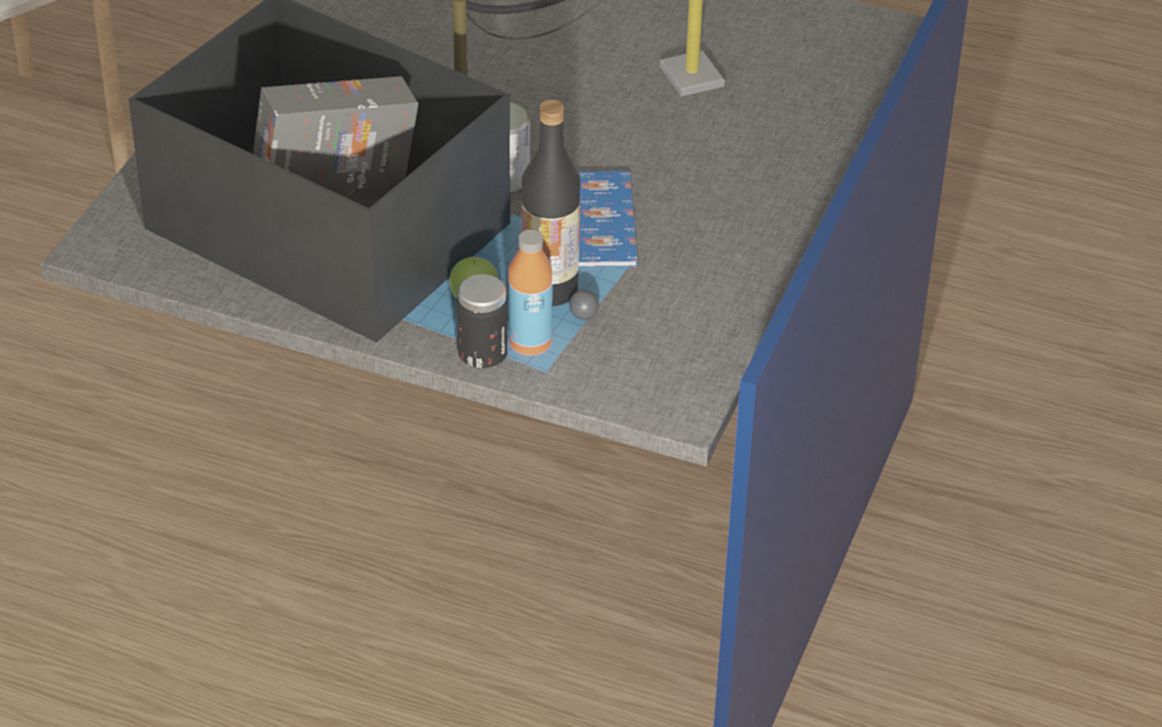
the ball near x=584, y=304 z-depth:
3.4 m
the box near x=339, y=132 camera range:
3.4 m
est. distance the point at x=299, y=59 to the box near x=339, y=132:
0.3 m
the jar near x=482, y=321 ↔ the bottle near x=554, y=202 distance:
0.2 m
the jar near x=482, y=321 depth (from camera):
3.3 m
